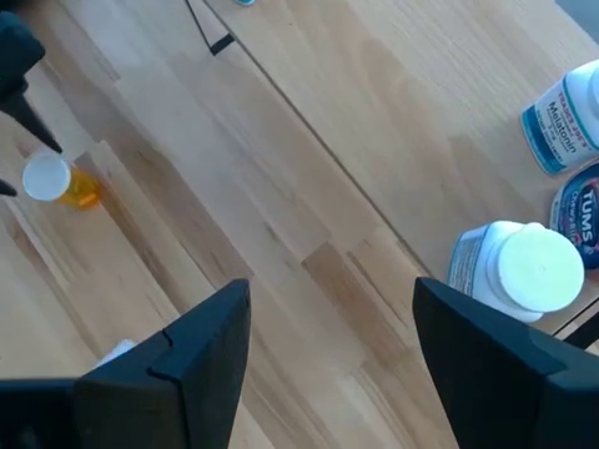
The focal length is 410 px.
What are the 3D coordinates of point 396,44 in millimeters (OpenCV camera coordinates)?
(71, -132, 295)

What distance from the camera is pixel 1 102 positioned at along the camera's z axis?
1.079 feet

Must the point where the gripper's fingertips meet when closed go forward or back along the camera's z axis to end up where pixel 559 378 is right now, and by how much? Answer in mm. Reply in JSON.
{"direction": "back", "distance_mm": 51}

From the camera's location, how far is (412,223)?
0.275 meters

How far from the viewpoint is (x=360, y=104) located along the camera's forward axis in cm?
29.0

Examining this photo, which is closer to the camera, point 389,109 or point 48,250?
point 389,109

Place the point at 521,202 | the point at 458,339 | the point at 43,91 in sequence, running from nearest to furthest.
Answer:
1. the point at 458,339
2. the point at 521,202
3. the point at 43,91

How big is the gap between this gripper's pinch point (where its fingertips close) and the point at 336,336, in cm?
32.2

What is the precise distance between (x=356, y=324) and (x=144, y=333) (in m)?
0.224

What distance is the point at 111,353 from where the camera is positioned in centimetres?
42.2

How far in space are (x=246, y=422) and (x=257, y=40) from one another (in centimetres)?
35.5

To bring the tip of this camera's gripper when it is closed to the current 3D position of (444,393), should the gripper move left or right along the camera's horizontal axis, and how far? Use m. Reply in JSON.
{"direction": "right", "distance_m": 0.022}

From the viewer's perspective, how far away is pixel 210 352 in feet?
0.227

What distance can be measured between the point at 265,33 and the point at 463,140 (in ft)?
0.544

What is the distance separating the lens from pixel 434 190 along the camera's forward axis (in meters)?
0.277

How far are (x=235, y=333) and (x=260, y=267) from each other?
0.346 meters

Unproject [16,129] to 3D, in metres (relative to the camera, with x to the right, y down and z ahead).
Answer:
(-0.331, -0.111, 0.467)

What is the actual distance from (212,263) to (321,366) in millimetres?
156

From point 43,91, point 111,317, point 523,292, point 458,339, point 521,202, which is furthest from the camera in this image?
point 43,91

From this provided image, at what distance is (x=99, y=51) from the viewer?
0.476 m

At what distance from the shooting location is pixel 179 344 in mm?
68

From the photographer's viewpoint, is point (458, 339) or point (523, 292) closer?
point (458, 339)

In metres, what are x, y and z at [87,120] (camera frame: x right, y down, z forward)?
(-0.245, -0.121, 0.464)

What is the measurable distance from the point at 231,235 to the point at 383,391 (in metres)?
0.225

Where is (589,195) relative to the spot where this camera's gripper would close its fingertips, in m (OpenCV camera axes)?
(0.152, -0.035, 0.115)

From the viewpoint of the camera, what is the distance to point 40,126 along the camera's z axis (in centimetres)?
37.5

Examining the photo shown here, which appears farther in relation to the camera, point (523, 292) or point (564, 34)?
point (564, 34)
